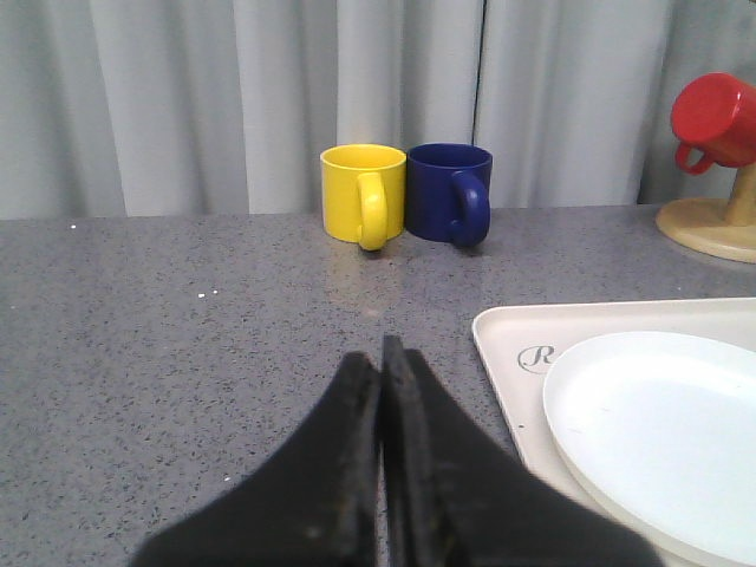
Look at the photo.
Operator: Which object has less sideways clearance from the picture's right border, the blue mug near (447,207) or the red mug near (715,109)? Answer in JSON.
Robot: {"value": "the red mug"}
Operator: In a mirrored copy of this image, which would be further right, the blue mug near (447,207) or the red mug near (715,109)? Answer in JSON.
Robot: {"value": "the blue mug"}
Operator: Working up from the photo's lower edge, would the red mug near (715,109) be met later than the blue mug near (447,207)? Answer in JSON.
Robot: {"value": "yes"}
